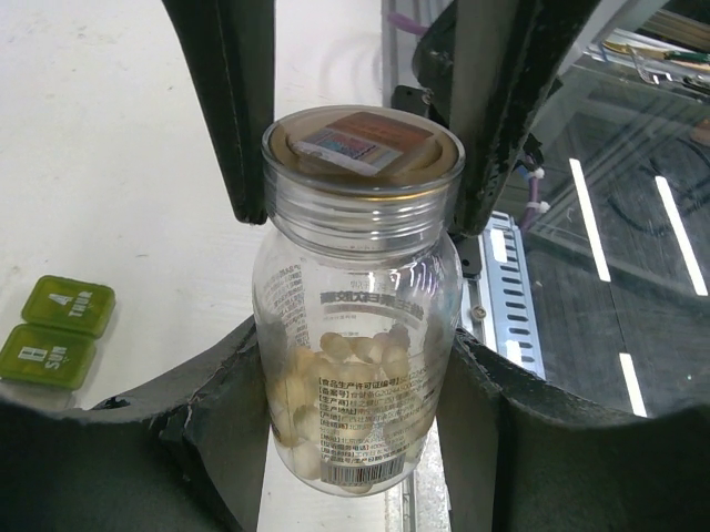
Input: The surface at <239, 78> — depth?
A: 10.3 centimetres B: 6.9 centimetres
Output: B: 6.9 centimetres
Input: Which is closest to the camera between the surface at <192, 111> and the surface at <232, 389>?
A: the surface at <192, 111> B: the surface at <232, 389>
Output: B: the surface at <232, 389>
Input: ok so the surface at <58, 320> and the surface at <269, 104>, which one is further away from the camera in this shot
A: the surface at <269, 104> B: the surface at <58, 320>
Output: B: the surface at <58, 320>
